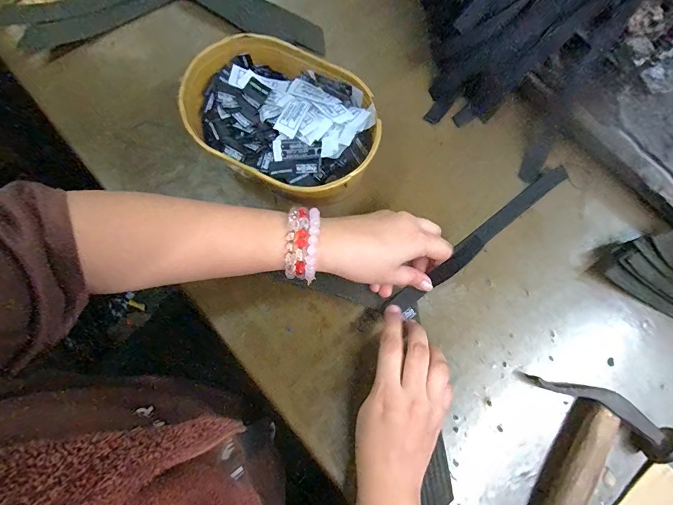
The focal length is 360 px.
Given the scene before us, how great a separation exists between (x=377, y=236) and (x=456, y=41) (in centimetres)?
23.2

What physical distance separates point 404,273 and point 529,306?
131 millimetres

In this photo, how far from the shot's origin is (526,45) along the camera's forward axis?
13.92 inches

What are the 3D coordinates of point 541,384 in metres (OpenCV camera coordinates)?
(0.190, 0.123, 0.326)

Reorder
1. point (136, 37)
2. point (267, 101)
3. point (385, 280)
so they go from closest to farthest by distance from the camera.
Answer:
point (385, 280)
point (267, 101)
point (136, 37)

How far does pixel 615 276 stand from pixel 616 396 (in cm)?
11.0

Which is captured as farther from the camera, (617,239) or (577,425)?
(617,239)

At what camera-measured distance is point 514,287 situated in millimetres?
344

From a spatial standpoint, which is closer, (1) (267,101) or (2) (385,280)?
(2) (385,280)

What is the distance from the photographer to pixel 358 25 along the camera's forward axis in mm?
409

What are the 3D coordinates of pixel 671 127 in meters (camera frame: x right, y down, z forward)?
(0.321, -0.119, 0.343)

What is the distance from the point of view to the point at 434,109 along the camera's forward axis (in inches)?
15.41

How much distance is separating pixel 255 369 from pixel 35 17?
46.9 centimetres

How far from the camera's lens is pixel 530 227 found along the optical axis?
35.7cm

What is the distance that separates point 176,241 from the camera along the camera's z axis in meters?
0.27

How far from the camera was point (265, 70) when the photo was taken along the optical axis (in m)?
0.37

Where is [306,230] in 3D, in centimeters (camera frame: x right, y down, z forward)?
(-2.3, -1.7, 28.2)

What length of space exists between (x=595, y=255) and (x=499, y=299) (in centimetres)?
10.6

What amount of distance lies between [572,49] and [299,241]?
319 millimetres

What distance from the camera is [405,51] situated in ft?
1.31

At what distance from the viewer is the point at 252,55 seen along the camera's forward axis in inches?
14.02

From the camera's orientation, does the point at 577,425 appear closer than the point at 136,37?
Yes

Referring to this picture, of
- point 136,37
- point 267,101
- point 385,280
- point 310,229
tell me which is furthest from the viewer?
point 136,37
